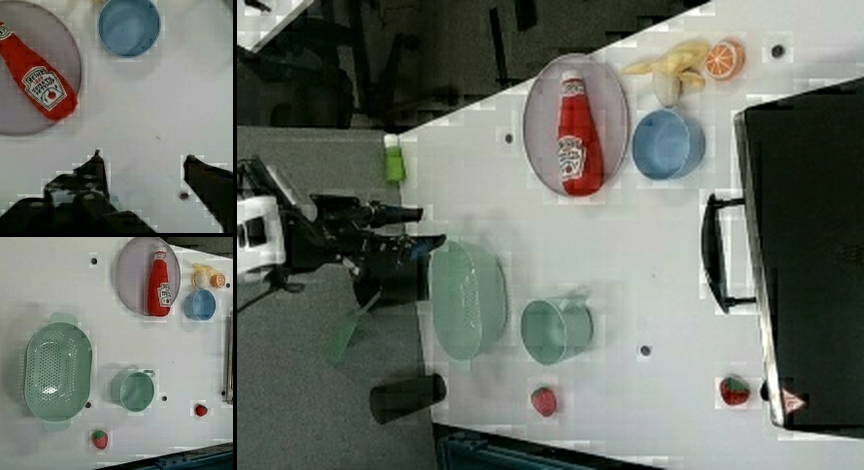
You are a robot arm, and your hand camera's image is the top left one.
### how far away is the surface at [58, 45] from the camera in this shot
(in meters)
Roughly 0.536 m

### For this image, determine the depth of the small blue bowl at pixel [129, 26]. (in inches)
Roughly 21.9 in

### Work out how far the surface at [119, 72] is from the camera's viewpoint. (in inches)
Roughly 22.3 in

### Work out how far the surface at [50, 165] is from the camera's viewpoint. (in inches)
Roughly 21.8 in

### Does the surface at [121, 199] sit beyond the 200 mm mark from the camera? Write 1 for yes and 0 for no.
1

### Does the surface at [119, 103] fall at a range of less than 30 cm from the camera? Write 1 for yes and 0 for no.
0

